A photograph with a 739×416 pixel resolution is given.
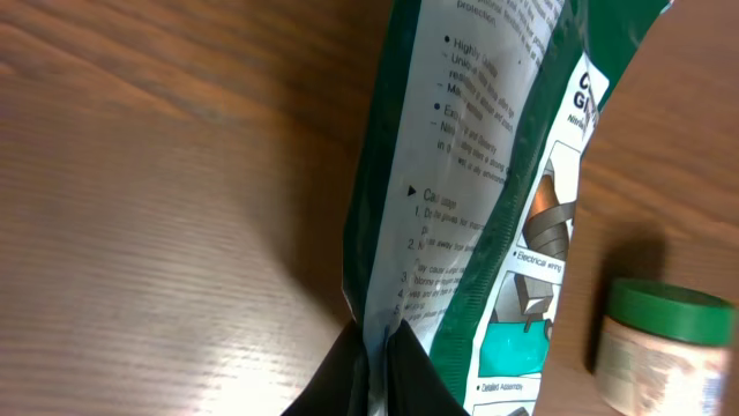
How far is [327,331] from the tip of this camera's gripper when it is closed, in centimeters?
14.0

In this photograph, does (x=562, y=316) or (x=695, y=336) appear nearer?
(x=695, y=336)

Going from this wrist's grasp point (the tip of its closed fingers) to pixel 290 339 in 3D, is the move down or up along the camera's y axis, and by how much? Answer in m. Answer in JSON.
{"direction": "down", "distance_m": 0.044}

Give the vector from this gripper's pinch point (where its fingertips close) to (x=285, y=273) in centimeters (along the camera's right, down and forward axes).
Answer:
(-5.0, 0.4, 12.2)

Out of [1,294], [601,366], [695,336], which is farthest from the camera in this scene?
[601,366]

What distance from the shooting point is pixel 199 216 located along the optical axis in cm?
20.1

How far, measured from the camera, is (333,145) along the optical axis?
21.6cm

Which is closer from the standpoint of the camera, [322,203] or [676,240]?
[322,203]

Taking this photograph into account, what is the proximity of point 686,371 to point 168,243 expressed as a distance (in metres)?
0.309

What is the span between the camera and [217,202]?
0.665 ft

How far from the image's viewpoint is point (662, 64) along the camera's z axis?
0.274 metres

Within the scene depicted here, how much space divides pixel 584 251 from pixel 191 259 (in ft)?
0.860

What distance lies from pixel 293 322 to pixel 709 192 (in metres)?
0.338

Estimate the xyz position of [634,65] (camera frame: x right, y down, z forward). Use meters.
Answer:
(0.188, -0.103, 0.267)

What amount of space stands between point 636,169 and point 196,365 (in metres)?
0.326

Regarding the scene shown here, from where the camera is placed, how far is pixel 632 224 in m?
0.282

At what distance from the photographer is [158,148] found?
19.2 cm

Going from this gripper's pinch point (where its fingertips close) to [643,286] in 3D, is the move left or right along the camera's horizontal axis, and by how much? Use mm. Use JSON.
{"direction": "right", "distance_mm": 188}

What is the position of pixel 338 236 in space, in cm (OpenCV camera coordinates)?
(-2.0, 1.6, 22.3)

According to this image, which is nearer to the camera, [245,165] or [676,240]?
[245,165]

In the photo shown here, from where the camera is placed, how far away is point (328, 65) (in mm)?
211

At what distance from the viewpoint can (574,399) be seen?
28.5cm

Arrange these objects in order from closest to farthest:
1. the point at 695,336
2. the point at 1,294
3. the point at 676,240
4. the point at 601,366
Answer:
the point at 1,294 → the point at 695,336 → the point at 601,366 → the point at 676,240

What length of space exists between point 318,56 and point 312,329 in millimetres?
159

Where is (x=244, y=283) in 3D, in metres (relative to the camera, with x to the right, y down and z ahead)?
(-0.073, 0.042, 0.211)

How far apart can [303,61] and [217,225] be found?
102mm

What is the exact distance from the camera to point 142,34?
0.607 feet
